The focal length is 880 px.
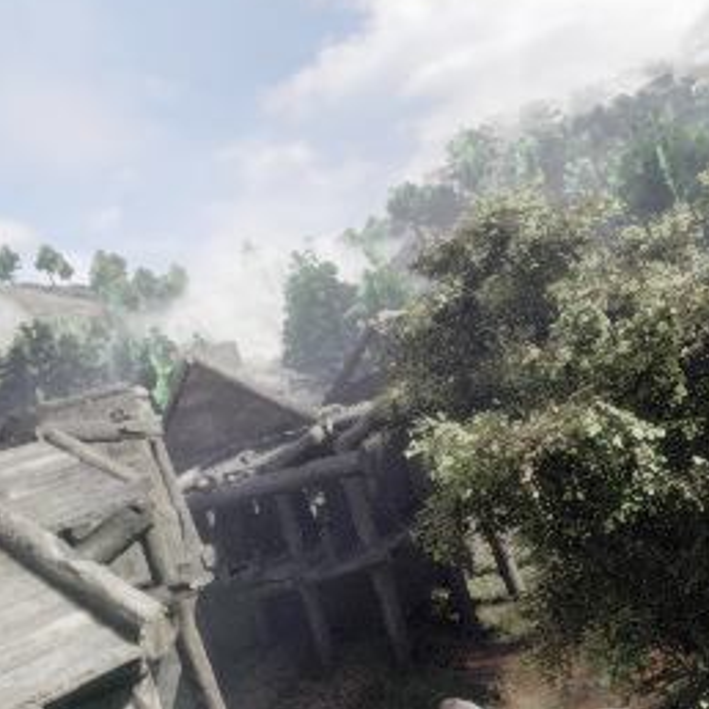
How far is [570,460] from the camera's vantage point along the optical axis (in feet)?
29.9

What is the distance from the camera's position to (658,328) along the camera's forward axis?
8634 millimetres

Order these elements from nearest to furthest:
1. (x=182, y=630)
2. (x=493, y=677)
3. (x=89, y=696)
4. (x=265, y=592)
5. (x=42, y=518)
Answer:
(x=89, y=696), (x=42, y=518), (x=182, y=630), (x=493, y=677), (x=265, y=592)

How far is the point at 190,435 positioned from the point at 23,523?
16.1 metres

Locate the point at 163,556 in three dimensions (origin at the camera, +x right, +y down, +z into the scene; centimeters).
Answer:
(-310, 327, 1382)

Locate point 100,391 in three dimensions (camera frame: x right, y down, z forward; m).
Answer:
(-10.83, 1.70, 36.38)

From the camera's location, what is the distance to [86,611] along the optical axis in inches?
406

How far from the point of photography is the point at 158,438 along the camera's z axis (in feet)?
55.8

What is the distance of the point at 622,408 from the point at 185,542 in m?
10.2

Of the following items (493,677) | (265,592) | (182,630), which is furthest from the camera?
(265,592)

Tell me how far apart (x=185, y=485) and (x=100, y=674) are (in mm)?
15839

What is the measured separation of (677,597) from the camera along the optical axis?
1060cm

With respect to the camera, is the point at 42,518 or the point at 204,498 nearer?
the point at 42,518

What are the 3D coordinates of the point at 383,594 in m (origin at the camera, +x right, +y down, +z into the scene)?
(0.58, 5.57, 20.12)

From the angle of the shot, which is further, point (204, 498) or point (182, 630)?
point (204, 498)

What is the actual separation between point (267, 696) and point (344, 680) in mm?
2341

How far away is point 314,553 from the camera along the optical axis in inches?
871

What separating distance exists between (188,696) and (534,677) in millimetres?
10417

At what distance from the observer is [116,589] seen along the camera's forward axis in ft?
33.7

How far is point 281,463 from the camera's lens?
2235 cm

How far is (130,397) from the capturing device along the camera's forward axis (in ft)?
123

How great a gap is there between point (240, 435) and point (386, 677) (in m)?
9.08
